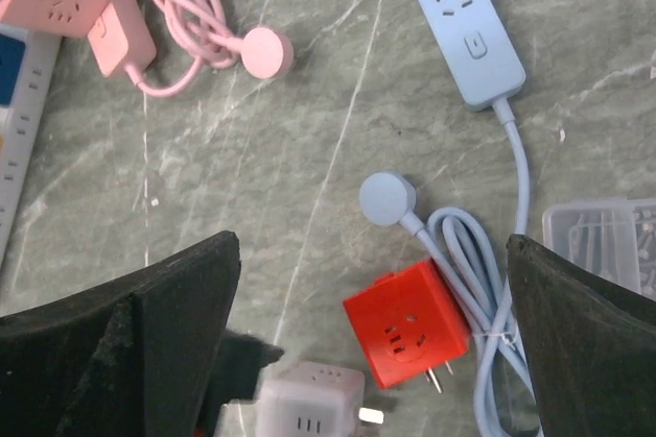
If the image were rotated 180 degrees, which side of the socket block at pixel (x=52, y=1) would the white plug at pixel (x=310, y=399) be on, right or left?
left
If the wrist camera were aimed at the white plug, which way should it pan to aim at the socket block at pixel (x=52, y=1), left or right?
left
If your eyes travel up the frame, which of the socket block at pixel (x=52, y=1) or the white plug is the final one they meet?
the socket block
